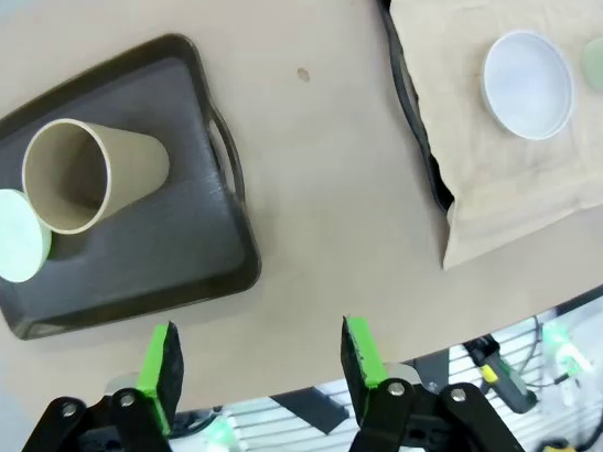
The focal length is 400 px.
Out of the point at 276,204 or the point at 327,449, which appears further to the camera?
the point at 327,449

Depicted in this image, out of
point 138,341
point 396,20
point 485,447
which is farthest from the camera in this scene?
point 138,341

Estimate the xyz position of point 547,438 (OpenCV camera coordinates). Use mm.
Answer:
(540, 460, 670)

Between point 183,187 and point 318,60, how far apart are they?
20.2cm

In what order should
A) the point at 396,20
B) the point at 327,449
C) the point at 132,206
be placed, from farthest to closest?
the point at 327,449 → the point at 132,206 → the point at 396,20

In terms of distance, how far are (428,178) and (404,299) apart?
0.143 metres

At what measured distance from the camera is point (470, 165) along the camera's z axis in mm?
409

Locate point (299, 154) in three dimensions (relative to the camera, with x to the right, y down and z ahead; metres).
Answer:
(-0.002, -0.076, 0.422)

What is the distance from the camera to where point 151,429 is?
0.085 metres

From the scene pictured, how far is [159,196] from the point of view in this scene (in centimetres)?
43.1

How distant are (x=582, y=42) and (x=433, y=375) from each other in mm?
556

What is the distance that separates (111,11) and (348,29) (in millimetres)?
277

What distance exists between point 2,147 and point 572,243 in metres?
0.759

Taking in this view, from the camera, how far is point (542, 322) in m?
0.610

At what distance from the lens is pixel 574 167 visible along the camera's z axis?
408mm

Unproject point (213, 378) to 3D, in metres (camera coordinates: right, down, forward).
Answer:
(-0.113, 0.197, 0.482)

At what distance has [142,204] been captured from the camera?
1.420 ft

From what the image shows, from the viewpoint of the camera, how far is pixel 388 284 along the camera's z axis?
0.451 m

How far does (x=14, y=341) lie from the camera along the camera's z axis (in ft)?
1.592

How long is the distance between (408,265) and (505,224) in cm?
12.8

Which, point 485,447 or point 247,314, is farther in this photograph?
point 247,314

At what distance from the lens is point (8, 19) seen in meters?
0.385

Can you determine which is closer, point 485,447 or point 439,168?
point 485,447
